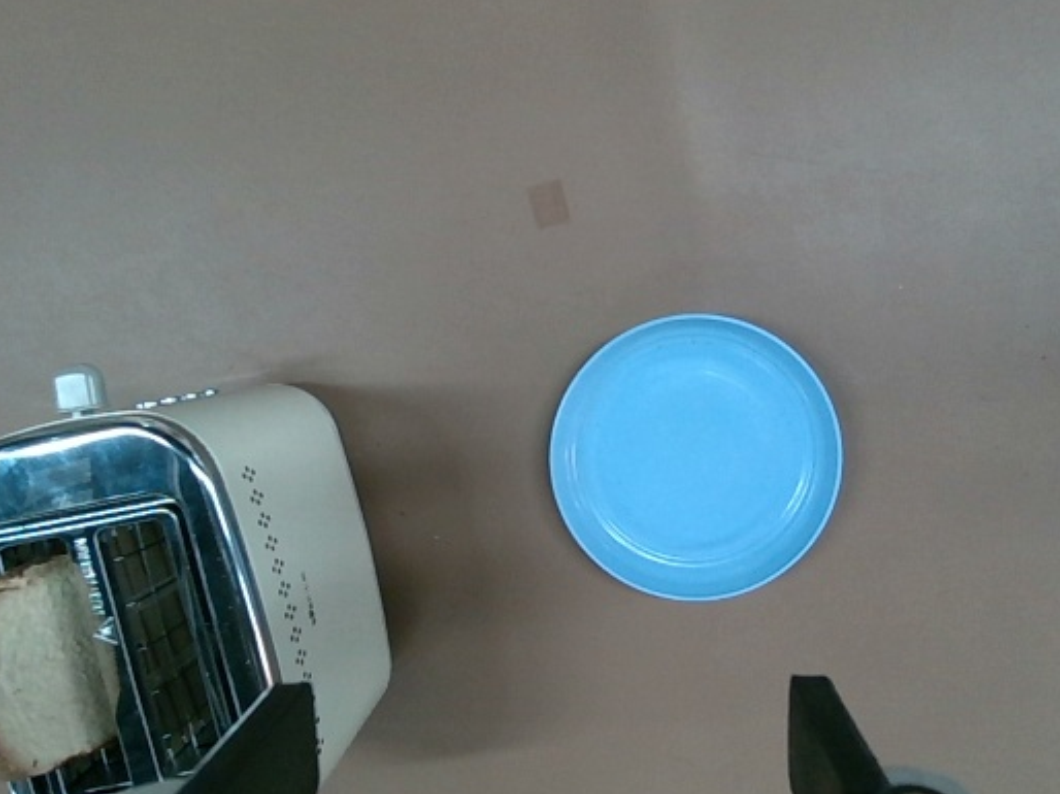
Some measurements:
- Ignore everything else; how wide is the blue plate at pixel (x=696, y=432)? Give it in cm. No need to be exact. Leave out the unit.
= 20
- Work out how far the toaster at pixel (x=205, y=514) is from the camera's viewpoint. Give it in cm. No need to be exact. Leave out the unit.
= 39
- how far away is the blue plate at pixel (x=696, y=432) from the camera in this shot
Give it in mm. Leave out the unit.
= 557
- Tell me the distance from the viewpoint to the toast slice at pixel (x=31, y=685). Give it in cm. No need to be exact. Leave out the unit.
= 39
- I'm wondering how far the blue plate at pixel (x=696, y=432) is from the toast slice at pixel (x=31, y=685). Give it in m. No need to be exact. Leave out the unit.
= 0.40
